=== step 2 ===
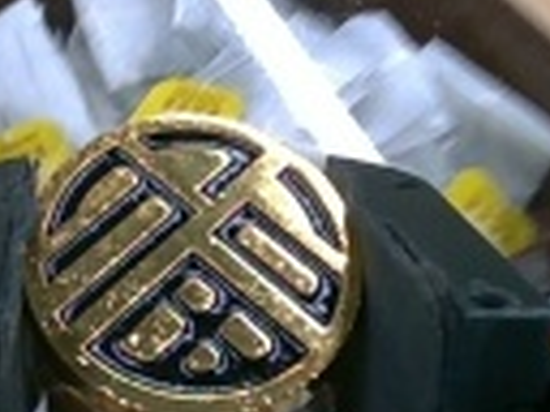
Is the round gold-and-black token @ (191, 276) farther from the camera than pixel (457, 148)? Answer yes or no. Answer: No
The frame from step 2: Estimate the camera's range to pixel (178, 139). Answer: About 10.4 cm
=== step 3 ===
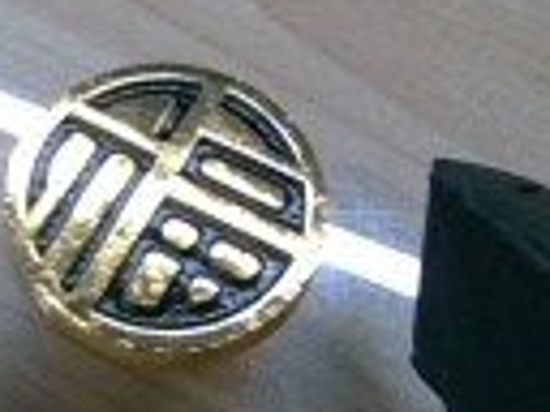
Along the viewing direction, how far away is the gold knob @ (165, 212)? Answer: About 10.3 cm
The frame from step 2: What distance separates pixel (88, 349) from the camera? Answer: About 8.8 cm
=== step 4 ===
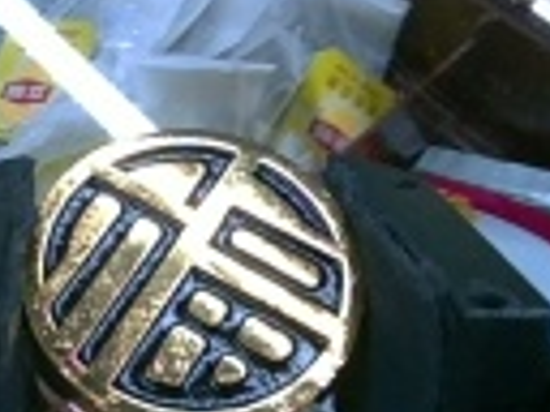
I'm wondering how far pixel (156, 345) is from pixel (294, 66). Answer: About 14.2 cm
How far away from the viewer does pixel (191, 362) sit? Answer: About 8.6 cm
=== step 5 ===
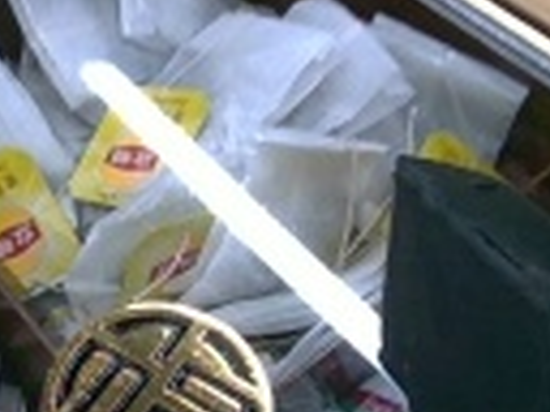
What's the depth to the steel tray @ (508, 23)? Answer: About 21.8 cm
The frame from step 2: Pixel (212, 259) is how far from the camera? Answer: About 9.4 cm
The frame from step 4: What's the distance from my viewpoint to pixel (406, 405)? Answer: About 8.3 cm
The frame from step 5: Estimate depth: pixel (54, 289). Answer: About 19.6 cm
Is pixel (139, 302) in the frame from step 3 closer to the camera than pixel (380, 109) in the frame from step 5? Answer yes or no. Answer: Yes
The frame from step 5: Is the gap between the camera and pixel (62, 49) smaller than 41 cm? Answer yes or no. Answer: Yes
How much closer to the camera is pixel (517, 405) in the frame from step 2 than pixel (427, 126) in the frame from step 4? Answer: 15.1 cm
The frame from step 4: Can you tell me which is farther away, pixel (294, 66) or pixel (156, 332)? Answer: Pixel (294, 66)
